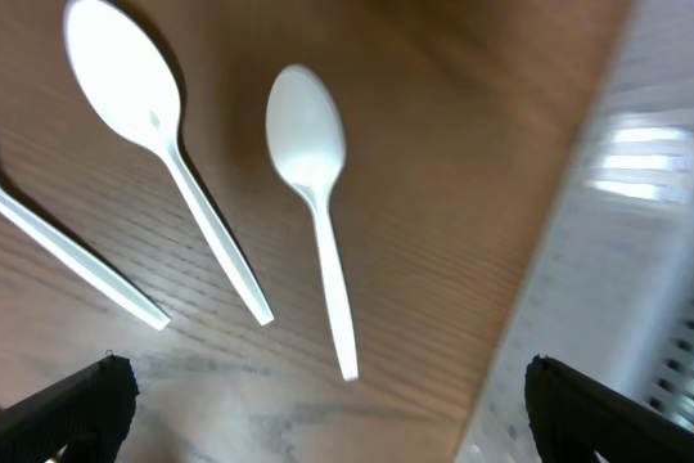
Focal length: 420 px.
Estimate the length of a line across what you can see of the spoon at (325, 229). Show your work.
True span ~ 17.2 cm
Opposite edges: (289, 66), (358, 374)
Span in pixels = sqrt((358 - 289)**2 + (374 - 66)**2) = 316 px
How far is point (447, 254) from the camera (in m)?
0.237
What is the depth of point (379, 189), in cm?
22.4
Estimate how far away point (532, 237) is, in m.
0.244
